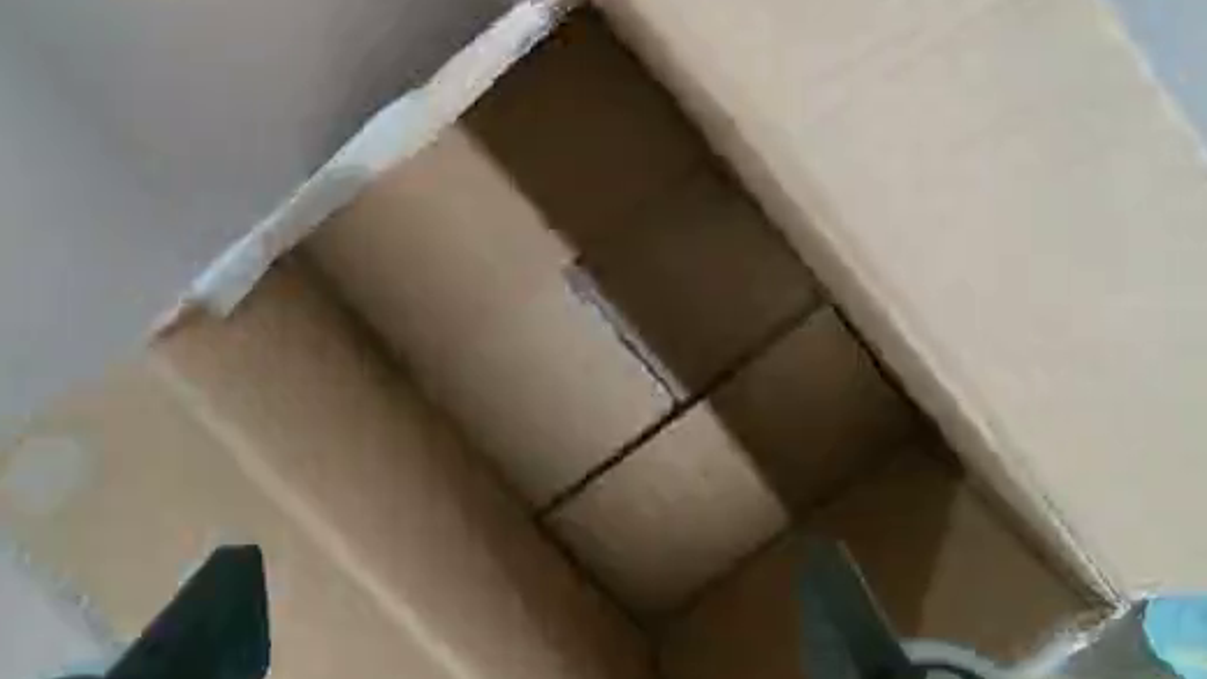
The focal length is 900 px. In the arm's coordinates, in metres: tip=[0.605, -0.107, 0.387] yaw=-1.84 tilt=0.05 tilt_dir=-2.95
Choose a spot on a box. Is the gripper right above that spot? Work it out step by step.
Box: at (809, 223)
Spot straight below the gripper: (562, 223)
Gap right in the image ≈ 0.099 m
Gap up in the image ≈ 0.025 m
Image right, in the arm's axes = (cos(yaw), sin(yaw)) = (cos(-1.84), sin(-1.84)) = (-0.266, -0.964)
Image up, in the arm's axes = (-sin(yaw), cos(yaw)) = (0.964, -0.266)
Move = gap right × image right + gap up × image up = 0.099 × (-0.266, -0.964) + 0.025 × (0.964, -0.266) = (-0.002, -0.102) m
Target = tip + move = (0.605, -0.107) + (-0.002, -0.102) = (0.603, -0.209) m
Length of the move = √((-0.002)² + (-0.102)²) = 0.102 m
Lined up (within 0.02 m)? 0.102 ≥ 0.02, so no
